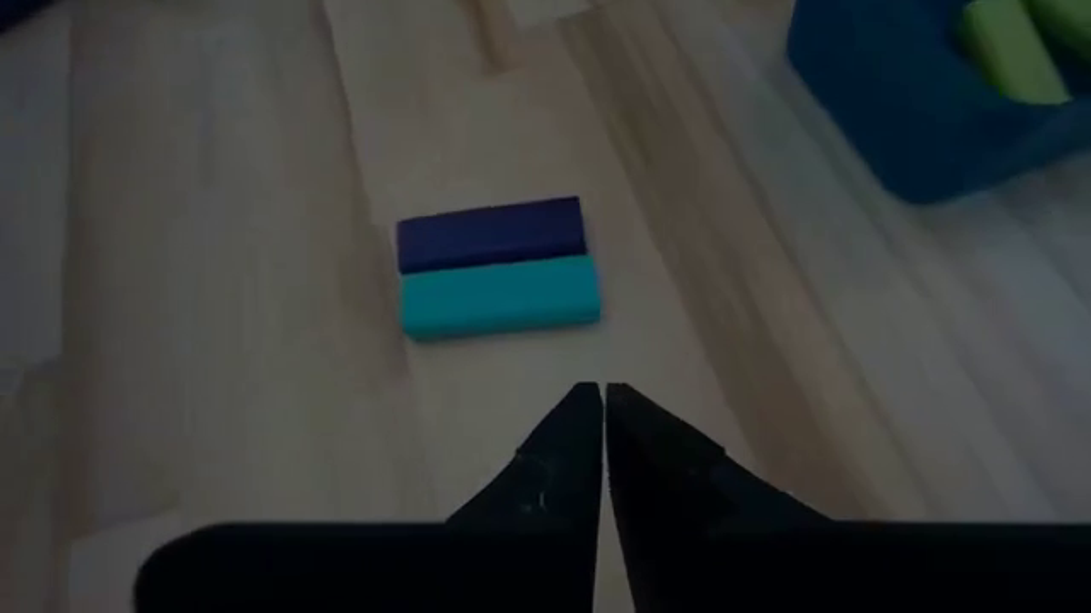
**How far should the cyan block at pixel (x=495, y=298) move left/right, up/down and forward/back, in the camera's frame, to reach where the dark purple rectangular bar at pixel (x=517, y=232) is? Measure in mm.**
8 right, 27 up and 10 forward

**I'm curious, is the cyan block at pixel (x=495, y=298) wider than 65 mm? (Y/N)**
N.

